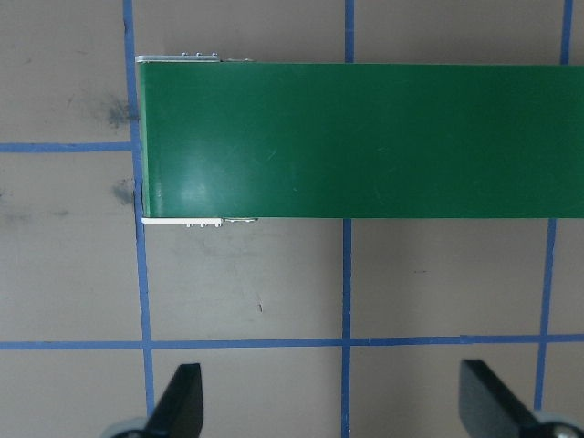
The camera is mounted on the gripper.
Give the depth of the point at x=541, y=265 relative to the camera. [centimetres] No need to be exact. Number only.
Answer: 50
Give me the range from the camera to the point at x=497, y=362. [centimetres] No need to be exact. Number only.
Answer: 52
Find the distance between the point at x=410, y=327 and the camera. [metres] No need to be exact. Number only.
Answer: 0.51
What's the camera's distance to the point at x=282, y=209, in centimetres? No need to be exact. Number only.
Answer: 42
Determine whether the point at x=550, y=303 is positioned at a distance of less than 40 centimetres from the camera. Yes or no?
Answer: No.
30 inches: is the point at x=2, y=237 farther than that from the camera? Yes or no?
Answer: No.
